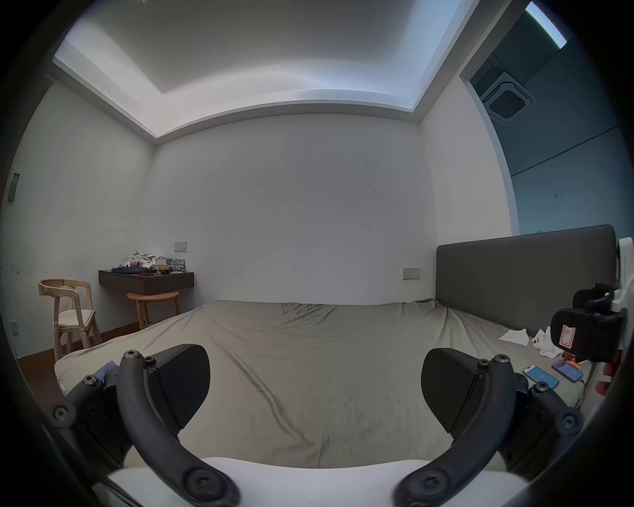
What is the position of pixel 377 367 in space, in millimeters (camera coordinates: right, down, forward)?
(216, 407, 579)

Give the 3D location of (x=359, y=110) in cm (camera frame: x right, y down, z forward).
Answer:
(42.8, -147.0, 152.7)

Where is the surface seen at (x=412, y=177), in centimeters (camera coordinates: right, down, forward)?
(90.9, -73.3, 155.1)

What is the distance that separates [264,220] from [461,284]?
1.665m

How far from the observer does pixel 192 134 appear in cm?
161.4

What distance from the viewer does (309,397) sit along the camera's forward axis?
431 mm

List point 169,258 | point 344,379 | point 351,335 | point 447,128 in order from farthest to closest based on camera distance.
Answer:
1. point 169,258
2. point 447,128
3. point 351,335
4. point 344,379

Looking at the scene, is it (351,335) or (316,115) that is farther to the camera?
(316,115)

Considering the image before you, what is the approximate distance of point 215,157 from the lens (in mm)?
1592

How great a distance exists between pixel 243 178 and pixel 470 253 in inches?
77.44

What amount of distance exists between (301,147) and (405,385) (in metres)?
1.862

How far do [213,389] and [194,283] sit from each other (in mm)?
1454

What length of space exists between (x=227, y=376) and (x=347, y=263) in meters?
1.230

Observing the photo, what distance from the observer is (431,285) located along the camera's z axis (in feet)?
4.972

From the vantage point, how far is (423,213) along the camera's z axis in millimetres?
1539

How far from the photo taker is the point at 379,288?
1530 millimetres

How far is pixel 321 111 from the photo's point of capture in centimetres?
156.6

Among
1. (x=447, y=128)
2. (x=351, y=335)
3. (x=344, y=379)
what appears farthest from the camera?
(x=447, y=128)

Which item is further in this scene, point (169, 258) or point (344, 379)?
point (169, 258)

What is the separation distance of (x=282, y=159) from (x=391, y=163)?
3.358 feet

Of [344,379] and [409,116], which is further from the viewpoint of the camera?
[409,116]

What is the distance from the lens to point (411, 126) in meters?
1.572

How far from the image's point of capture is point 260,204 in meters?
1.569
